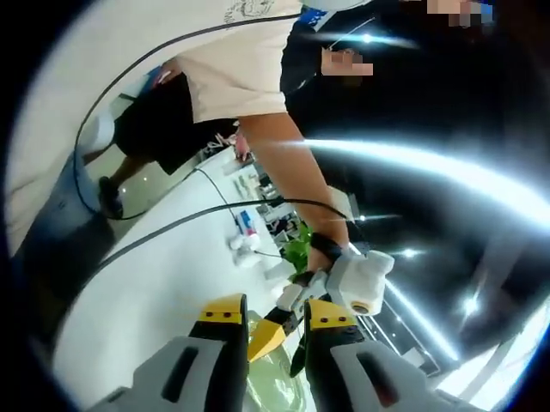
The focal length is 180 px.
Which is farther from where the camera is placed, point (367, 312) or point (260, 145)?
point (260, 145)

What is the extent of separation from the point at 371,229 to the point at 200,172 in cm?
402.6

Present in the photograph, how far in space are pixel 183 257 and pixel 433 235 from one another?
10.355 ft

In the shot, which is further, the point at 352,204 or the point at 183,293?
the point at 352,204

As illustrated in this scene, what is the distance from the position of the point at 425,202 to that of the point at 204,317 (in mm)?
3003

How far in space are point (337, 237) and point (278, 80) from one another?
0.236 metres

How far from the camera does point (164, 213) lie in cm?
24.5

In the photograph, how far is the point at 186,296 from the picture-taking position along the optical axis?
20.1 centimetres

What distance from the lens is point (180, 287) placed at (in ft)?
0.648

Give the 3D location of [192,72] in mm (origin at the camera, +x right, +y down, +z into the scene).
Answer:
(-117, -176, 154)

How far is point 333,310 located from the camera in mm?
87

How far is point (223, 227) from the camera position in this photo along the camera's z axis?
0.535 m

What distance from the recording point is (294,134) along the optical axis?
0.235 m

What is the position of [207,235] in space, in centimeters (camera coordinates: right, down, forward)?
(-17.9, 5.3, 38.7)

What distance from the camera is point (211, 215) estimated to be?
1.574ft

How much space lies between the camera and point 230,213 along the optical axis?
0.703 meters

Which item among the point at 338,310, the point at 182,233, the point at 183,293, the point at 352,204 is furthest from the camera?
the point at 352,204

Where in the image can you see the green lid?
(271,387)
